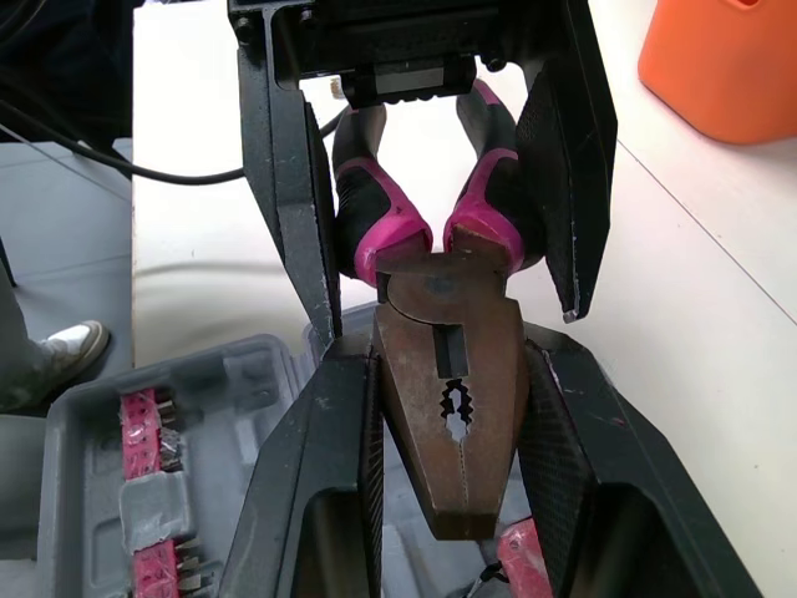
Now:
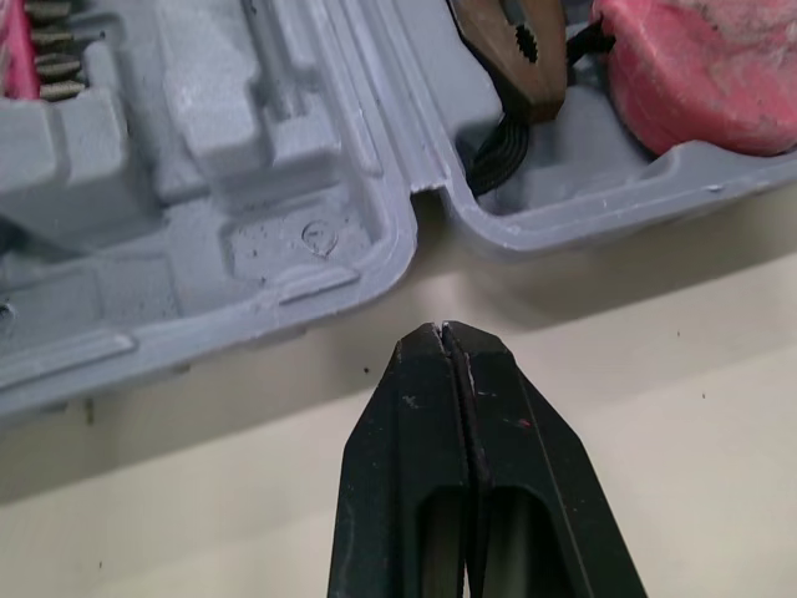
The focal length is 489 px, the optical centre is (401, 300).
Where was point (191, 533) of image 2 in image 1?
out of view
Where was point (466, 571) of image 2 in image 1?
on the gripper
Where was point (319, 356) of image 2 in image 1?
out of view
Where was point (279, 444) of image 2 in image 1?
out of view
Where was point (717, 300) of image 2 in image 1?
out of view
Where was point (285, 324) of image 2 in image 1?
out of view
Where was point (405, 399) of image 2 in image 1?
on the gripper
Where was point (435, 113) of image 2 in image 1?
out of view
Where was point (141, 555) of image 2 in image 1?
out of view
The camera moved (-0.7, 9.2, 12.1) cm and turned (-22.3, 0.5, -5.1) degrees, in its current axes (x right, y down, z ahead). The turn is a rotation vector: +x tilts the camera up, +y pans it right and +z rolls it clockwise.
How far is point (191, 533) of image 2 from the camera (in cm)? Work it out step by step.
Match in image 1: out of view, so can't triangulate
Estimated depth: about 10.1 cm
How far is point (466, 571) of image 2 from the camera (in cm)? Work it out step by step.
Match in image 1: it moves with the camera, so can't triangulate
Estimated depth: about 6.3 cm
